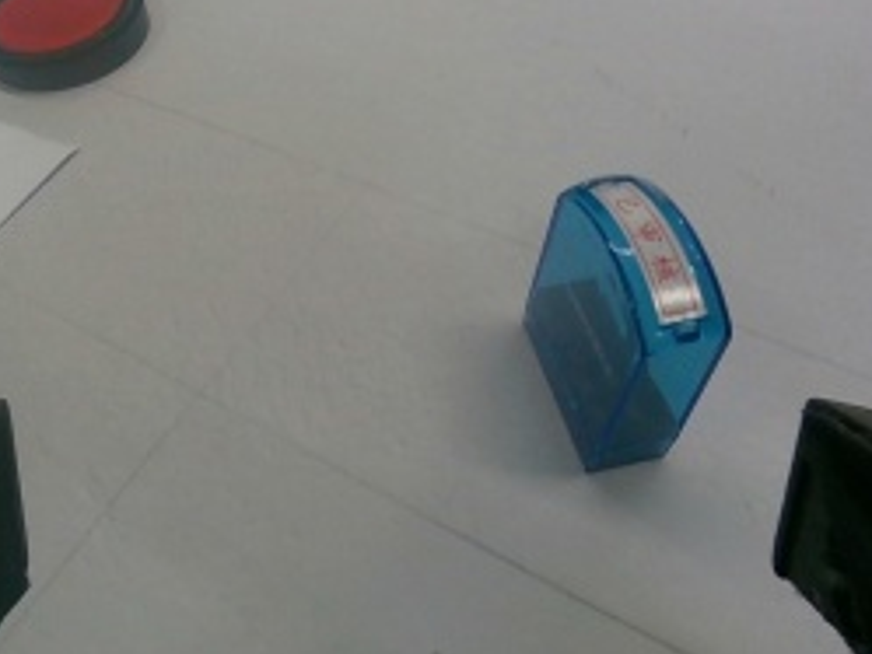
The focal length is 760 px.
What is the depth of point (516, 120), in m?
0.26
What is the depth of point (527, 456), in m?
0.20
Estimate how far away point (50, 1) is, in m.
0.30
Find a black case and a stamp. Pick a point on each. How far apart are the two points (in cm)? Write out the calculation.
Black case: pixel (61, 22), depth ~ 29.6 cm
Stamp: pixel (628, 323), depth ~ 15.2 cm
Gap across the image ~ 20.8 cm
Depth gap = 29.6 - 15.2 = 14.4 cm
Straight-line distance = sqrt(gap across the image**2 + depth gap**2) = sqrt(20.8**2 + 14.4**2) = 25.3 cm
